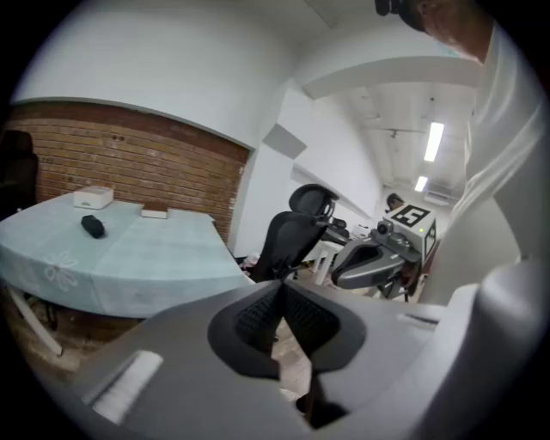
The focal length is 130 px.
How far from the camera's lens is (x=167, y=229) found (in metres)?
0.539

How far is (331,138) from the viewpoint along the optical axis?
5.176 ft

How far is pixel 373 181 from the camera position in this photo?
9.921 ft

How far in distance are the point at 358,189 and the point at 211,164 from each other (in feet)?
9.048

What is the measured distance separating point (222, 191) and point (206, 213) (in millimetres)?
244

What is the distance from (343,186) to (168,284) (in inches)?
94.00

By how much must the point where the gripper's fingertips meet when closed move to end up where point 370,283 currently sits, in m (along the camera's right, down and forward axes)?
(0.129, 0.042, 0.044)

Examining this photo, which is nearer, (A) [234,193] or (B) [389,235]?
(B) [389,235]

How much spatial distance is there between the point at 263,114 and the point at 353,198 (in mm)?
2281

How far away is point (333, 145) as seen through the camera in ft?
5.343

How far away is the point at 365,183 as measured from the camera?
8.808 ft

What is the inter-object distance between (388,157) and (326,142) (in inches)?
96.63

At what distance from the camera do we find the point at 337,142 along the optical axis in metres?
1.670

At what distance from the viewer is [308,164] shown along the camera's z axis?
1439mm

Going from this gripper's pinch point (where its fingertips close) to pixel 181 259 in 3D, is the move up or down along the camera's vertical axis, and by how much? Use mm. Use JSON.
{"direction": "down", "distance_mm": 92}

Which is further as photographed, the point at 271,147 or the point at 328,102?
the point at 328,102

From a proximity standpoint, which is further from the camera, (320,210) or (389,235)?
(320,210)

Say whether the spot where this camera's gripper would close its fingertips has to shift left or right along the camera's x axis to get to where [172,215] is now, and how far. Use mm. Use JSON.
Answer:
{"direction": "left", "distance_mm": 713}

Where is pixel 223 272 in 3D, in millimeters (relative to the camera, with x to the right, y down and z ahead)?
(-189, 194, 422)

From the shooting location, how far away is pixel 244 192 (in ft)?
3.554

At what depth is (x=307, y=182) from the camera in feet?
5.555

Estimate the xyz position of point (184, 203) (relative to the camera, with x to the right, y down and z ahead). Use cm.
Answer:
(-76.4, -12.5, 93.4)

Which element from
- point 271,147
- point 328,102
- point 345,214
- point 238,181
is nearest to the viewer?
point 271,147

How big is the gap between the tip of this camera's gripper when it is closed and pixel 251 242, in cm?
114.0

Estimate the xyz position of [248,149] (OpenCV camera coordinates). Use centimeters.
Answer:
(-25.3, -62.1, 106.7)

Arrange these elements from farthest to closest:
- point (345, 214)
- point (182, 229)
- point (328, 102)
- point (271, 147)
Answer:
point (345, 214) > point (328, 102) > point (271, 147) > point (182, 229)

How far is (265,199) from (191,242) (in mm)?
764
